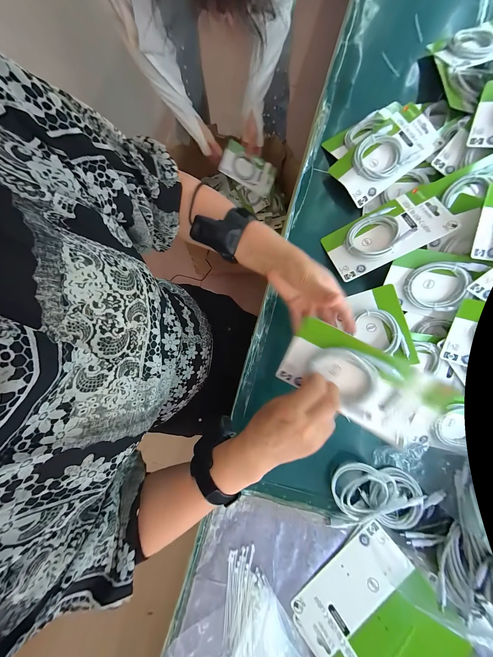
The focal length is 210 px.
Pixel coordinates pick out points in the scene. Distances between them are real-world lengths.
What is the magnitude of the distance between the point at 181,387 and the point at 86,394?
208mm

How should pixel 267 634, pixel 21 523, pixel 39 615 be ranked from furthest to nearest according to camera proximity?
pixel 267 634, pixel 39 615, pixel 21 523

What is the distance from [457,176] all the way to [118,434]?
612 millimetres

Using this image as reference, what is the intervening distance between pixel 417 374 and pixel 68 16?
189.5 centimetres

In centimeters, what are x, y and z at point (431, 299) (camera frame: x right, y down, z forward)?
(31.2, -4.8, 35.5)

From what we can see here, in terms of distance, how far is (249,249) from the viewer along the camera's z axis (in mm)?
289

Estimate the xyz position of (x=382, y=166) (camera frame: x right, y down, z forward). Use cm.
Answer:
(24.8, -29.6, 38.4)

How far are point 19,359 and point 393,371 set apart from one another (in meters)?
0.326

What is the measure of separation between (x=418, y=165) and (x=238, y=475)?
23.33 inches

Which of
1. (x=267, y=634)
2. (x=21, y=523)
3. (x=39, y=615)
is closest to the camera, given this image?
(x=21, y=523)

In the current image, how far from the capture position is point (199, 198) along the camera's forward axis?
291mm

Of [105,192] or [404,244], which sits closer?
[105,192]

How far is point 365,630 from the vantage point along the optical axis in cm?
30.0

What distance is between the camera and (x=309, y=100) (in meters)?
1.285

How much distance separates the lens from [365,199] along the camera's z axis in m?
0.394

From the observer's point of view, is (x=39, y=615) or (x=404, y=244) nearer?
(x=39, y=615)

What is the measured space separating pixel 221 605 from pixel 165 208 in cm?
58.3

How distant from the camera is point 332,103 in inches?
17.24

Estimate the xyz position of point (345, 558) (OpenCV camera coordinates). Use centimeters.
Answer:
(15.5, 36.2, 33.1)

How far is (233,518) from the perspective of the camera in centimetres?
33.2

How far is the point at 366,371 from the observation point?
24.9 cm

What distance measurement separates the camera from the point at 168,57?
1.817 ft

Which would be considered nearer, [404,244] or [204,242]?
[204,242]
